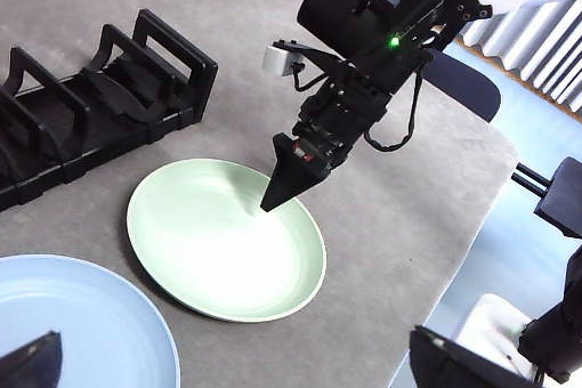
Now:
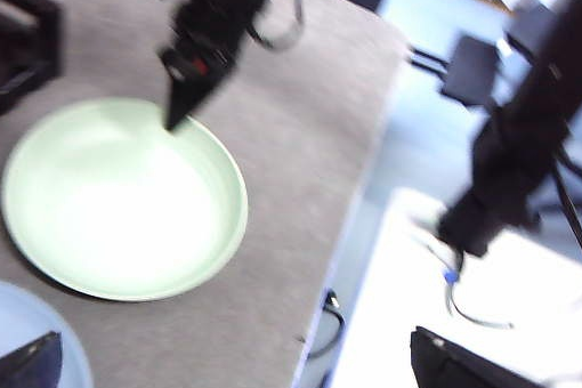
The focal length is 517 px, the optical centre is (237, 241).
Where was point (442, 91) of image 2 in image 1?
[538, 211]
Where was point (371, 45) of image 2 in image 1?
[481, 152]
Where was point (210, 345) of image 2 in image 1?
[283, 386]
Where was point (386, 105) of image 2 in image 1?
[486, 210]
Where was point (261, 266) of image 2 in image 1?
[343, 328]
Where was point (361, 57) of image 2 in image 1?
[469, 161]
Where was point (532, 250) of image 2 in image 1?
out of view
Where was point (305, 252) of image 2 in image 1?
[385, 326]
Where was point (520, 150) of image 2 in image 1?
out of view
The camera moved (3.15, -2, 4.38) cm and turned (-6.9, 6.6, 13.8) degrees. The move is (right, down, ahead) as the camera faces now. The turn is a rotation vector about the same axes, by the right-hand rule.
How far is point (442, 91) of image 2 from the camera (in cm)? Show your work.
Match in image 1: (538, 211)
Lens distortion: small
Without the rotation = (538, 211) rotated by (6.9, -6.6, -13.8) degrees = (447, 90)
Disparity in x = 447 − 442 = 5 px, too small to triangulate
Depth by eye ≈ 145.9 cm
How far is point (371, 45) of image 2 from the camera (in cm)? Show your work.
Match in image 1: (481, 152)
Lens distortion: small
Without the rotation = (481, 152) rotated by (6.9, -6.6, -13.8) degrees = (384, 43)
Disparity in x = 384 − 371 = 13 px
Pixels from centre = 384 − 237 = 147 px
Depth = (focal length × move right − pixels from centre × move ahead) / disparity = (517 × 3.15 − 147 × 4.38) / 13 = (1628.55 − 643.86) / 13 = 984.69 / 13 = 75.7 cm
